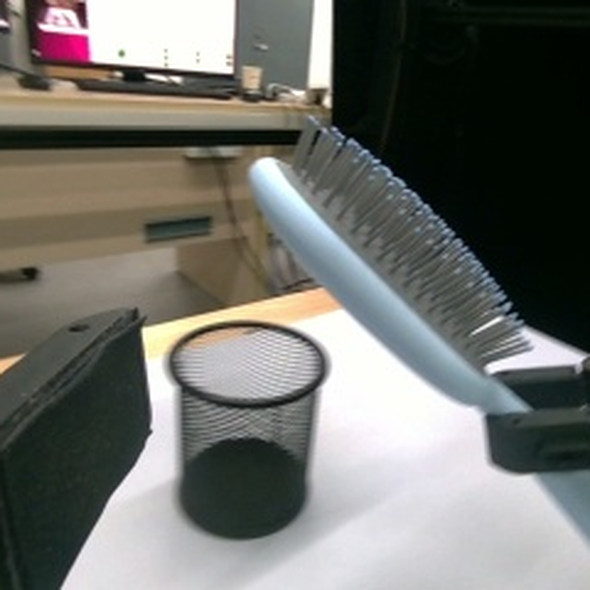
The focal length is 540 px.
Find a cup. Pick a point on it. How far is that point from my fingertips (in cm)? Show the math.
Where the fingertips would meet: at (383, 330), depth ≈ 11.4 cm
Cup: at (247, 365), depth ≈ 33.4 cm
Forward = object depth - fingertip depth = 33.4 - 11.4 = 22.0 cm
Right of the fingertips ≈ -6.6 cm
Down from the fingertips ≈ 3.6 cm
Straight-line distance = √(forward² + right² + down²) = √(22.0² + (-6.6)² + 3.6²) = 23.2 cm
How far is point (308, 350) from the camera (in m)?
0.323
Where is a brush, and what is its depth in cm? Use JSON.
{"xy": [377, 249], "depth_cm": 17.5}
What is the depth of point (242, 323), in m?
0.334
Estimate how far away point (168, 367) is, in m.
0.284
